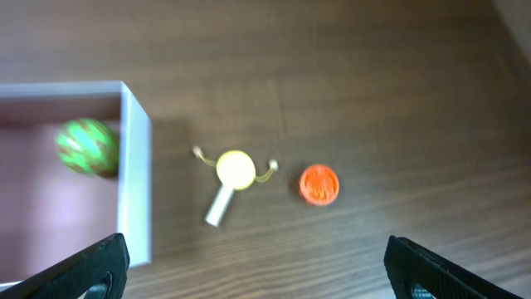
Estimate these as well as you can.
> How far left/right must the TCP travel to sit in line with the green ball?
left by 197mm
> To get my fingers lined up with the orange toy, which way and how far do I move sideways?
right by 73mm
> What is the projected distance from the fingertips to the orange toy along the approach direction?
232mm
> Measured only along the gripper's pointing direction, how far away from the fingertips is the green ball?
201mm
